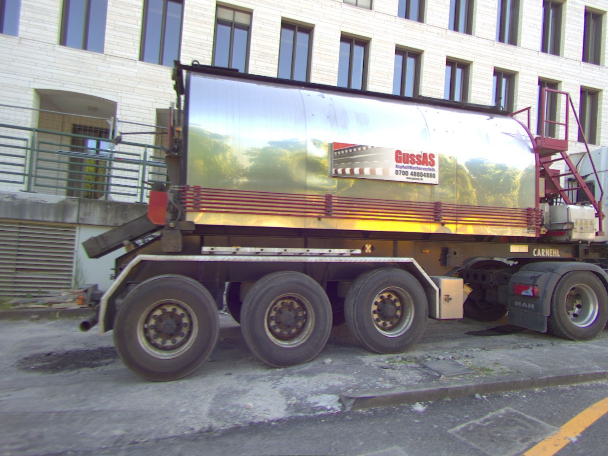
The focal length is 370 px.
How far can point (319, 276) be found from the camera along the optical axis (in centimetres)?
472

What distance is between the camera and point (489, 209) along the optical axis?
5.23 meters

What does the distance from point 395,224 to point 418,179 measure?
2.08ft

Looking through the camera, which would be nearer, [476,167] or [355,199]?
[355,199]

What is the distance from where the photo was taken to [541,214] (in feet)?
19.5

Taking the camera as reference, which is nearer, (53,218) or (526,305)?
(526,305)

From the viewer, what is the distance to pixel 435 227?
500 cm

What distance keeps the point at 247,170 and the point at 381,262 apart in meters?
2.17

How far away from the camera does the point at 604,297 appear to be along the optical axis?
564 centimetres

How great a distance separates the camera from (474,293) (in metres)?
6.70

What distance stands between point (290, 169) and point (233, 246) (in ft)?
3.64

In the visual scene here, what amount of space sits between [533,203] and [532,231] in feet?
1.28

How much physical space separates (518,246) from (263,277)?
4.17 metres

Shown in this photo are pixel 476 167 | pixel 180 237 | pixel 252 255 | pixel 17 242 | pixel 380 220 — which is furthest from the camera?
pixel 17 242

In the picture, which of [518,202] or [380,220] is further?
[518,202]

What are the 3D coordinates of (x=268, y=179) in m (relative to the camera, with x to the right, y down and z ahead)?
(-0.42, -0.55, 4.36)

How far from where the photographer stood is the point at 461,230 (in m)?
5.12

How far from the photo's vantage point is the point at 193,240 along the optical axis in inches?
175

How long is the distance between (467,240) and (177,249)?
4.15 metres

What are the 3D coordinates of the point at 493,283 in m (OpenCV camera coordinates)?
(3.16, 0.89, 6.28)

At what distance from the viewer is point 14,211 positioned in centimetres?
688

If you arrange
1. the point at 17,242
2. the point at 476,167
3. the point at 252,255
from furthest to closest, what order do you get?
the point at 17,242 > the point at 476,167 > the point at 252,255

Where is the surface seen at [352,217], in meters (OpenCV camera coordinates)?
(0.60, -0.12, 4.67)
